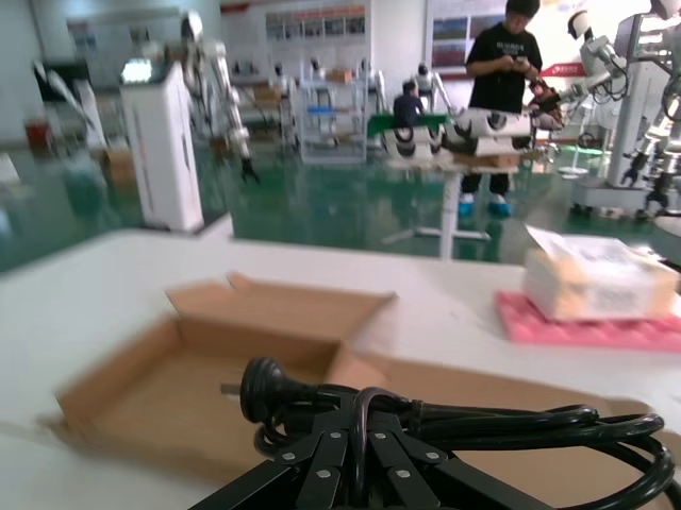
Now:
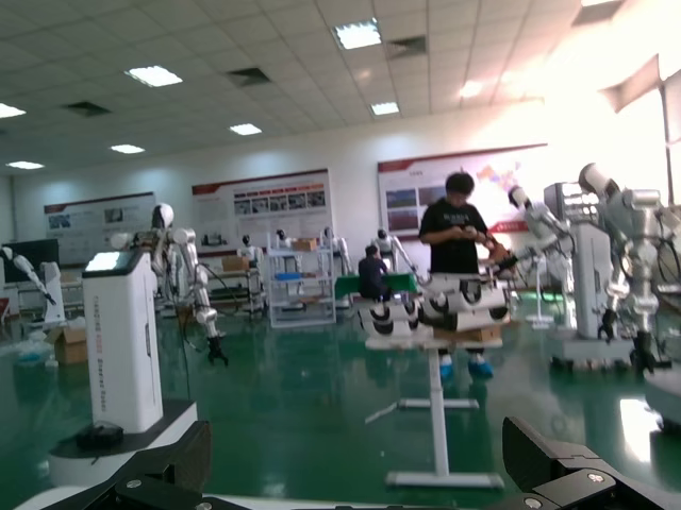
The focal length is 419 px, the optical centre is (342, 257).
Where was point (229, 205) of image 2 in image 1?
[260, 28]
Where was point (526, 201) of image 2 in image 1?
[586, 31]
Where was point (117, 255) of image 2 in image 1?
[150, 65]
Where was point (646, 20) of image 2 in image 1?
out of view
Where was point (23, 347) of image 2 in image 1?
[72, 165]
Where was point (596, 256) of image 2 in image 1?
[649, 100]
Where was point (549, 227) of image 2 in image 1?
[605, 63]
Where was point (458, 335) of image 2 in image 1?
[476, 160]
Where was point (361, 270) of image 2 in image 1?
[396, 108]
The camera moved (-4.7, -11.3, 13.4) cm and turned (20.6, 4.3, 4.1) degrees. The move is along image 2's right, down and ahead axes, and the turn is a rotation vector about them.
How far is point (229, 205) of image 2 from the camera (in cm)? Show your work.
Same point in image 1: (260, 28)
Lens distortion: small
Corrected for the turn = (260, 28) rotated by (-20.6, -4.3, -4.1) degrees = (228, 202)
Parallax in y = 202 - 205 = -3 px, too small to triangulate
Estimated depth ≈ 766.0 cm
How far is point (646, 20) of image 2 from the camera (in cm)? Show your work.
Same point in image 1: out of view, so can't triangulate
Estimated depth ≈ 456.6 cm
